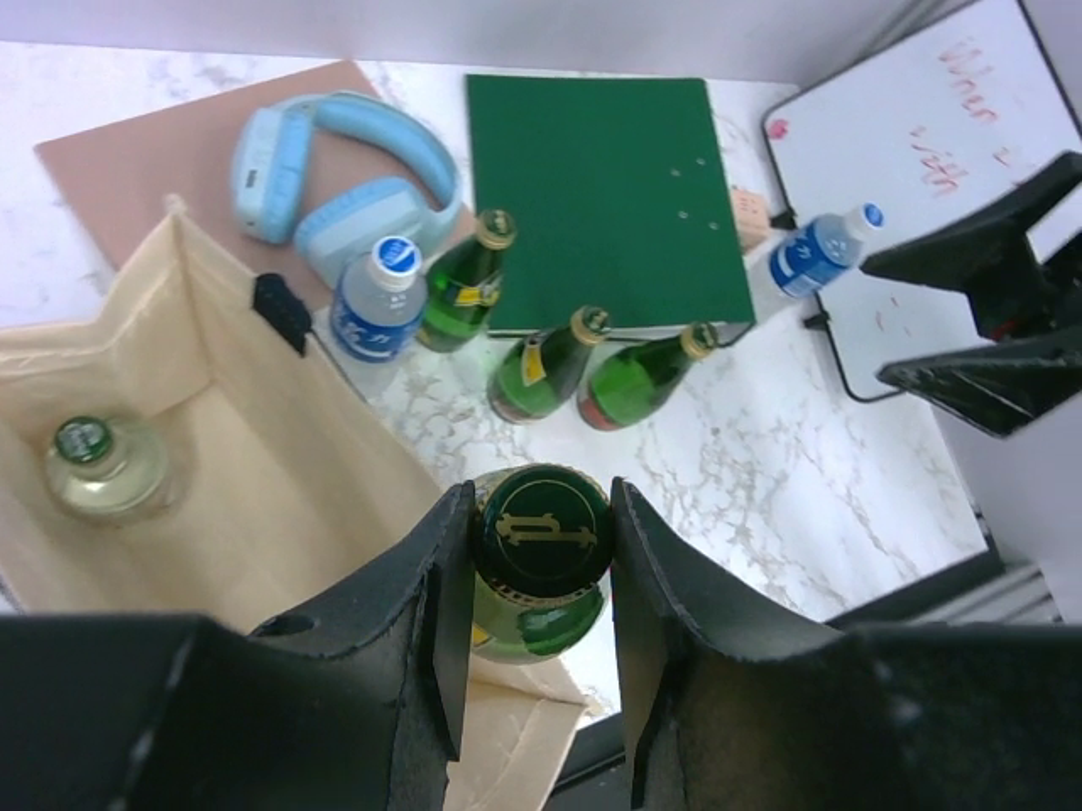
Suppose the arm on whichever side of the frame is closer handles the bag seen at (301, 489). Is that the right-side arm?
no
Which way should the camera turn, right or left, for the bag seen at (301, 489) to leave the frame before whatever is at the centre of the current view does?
right
